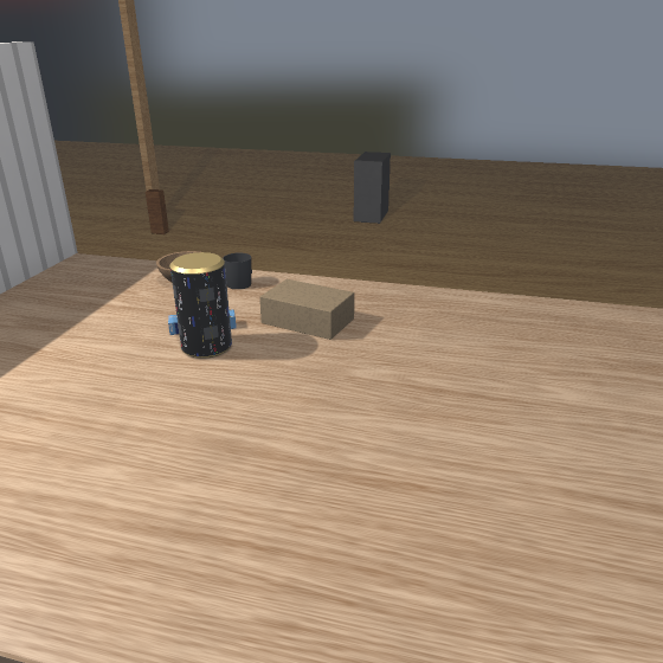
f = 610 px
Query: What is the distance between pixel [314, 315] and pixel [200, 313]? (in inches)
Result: 6.1
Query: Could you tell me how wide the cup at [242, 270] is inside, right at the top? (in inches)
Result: 1.7
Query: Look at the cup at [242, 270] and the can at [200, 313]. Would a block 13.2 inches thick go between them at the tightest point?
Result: nope
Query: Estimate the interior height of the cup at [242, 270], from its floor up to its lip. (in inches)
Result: 1.7
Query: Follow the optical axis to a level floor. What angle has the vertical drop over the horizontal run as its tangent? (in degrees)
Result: 27
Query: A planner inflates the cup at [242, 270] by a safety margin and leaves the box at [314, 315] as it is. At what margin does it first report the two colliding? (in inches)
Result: 3.6
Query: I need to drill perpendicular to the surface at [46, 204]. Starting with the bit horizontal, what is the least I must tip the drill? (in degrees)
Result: 0
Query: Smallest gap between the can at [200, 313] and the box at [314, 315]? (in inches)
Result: 2.5
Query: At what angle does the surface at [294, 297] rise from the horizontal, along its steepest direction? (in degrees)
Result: 2
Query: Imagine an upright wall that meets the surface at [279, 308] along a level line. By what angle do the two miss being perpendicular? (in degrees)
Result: 90
